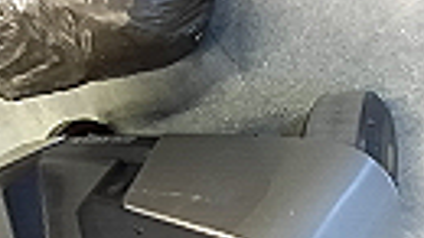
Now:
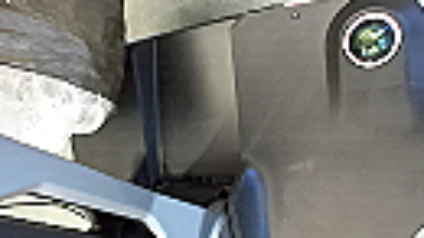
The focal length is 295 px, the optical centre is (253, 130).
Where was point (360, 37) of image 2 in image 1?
out of view
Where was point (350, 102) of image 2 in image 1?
out of view
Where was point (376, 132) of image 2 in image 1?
out of view
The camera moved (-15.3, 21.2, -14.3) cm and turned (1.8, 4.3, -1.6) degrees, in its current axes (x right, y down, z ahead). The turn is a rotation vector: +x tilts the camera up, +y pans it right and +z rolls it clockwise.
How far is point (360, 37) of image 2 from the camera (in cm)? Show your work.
Same point in image 1: out of view, so can't triangulate
Depth by eye ≈ 29.6 cm
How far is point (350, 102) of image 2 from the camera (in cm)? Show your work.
Same point in image 1: out of view, so can't triangulate
Depth by eye ≈ 32.6 cm
